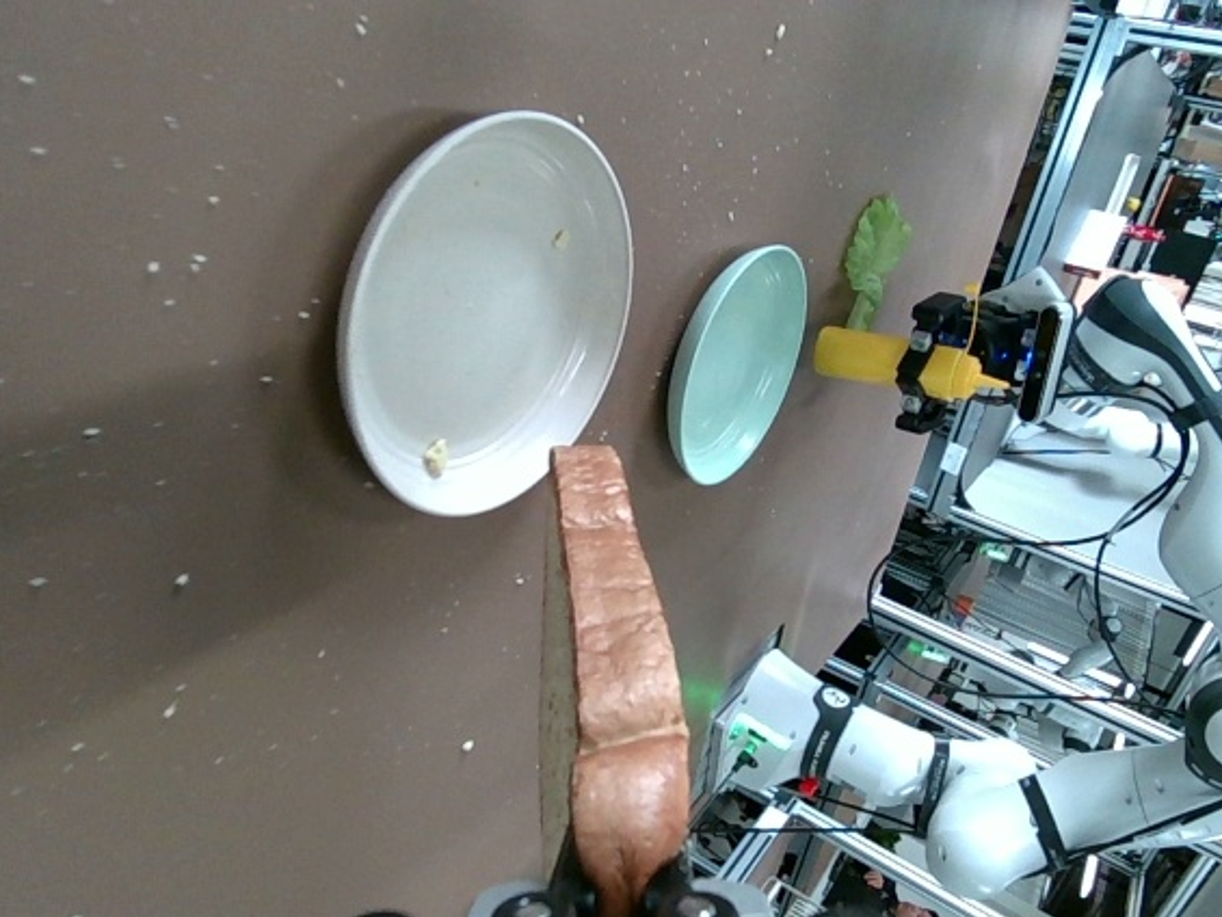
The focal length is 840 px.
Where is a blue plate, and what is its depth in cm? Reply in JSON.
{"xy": [740, 347], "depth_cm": 70.9}
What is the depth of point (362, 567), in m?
0.432
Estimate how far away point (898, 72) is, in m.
0.790
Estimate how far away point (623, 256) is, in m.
0.489
